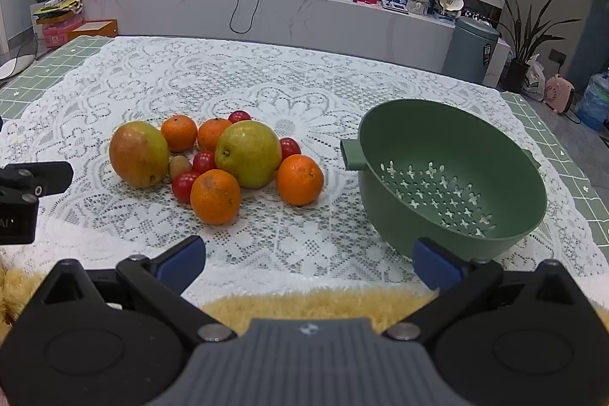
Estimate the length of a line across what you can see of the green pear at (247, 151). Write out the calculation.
Real span: about 6.3 cm
Endpoints: (223, 131), (275, 173)
Span in pixels = sqrt((275 - 223)^2 + (173 - 131)^2) = 67 px
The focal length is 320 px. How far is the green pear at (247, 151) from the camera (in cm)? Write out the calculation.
Depth = focal length * real span / span in pixels = 320 * 6.3 / 67 = 30.1 cm
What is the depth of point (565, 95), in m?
1.65
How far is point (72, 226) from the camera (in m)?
0.25
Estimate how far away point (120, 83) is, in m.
0.46
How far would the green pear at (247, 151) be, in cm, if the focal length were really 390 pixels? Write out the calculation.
Depth = focal length * real span / span in pixels = 390 * 6.3 / 67 = 36.7 cm
